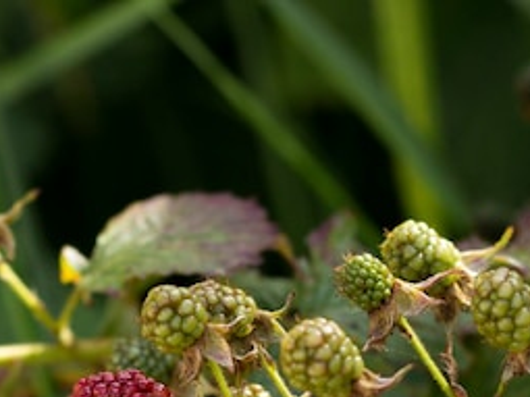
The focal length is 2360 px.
Is the purple-tinged leaf @ (177, 240) or is the unripe green blackberry @ (321, 358) the farther one from the camera? the purple-tinged leaf
distance from camera to the thorny stem @ (439, 377)? Give it in cm. about 35 centimetres
